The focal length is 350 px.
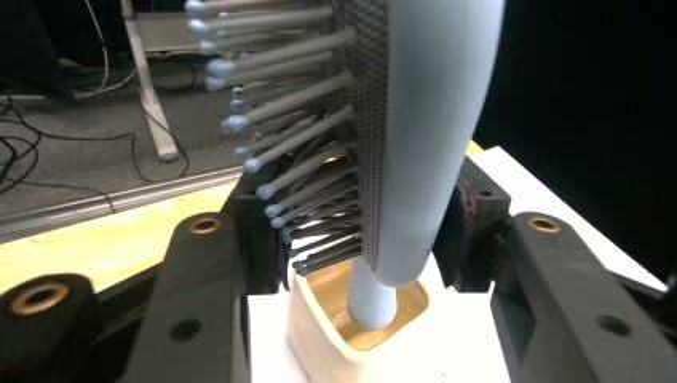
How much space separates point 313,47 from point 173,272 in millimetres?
49

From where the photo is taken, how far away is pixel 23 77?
126.9 centimetres

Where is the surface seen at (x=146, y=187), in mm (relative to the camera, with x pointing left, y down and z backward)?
(662, -12, -1192)

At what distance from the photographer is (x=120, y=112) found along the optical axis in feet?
4.746

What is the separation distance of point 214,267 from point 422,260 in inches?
2.13

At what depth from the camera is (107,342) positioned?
0.063 metres

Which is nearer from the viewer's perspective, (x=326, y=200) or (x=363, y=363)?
(x=326, y=200)

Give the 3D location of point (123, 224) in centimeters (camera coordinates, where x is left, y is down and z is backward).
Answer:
(23.0, 3.6, -37.0)

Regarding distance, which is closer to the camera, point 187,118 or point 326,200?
point 326,200

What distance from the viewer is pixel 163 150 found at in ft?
4.298

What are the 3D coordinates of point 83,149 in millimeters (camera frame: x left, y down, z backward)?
(944, -156, -1277)

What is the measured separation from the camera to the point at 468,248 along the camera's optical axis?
0.086 meters

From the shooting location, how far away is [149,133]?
139.6 cm

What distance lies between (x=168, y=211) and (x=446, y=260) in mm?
370

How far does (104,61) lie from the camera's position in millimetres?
1427

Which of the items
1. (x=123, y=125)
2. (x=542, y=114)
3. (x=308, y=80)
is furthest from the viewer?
(x=123, y=125)

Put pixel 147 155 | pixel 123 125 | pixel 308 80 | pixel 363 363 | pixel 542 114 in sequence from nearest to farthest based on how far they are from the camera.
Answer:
pixel 308 80
pixel 363 363
pixel 542 114
pixel 147 155
pixel 123 125

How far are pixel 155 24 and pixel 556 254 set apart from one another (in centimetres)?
161.3

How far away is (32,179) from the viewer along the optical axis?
1.152 meters

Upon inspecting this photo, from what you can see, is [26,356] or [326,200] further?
[326,200]

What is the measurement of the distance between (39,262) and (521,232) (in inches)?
16.34

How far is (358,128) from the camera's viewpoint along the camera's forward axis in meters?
0.070
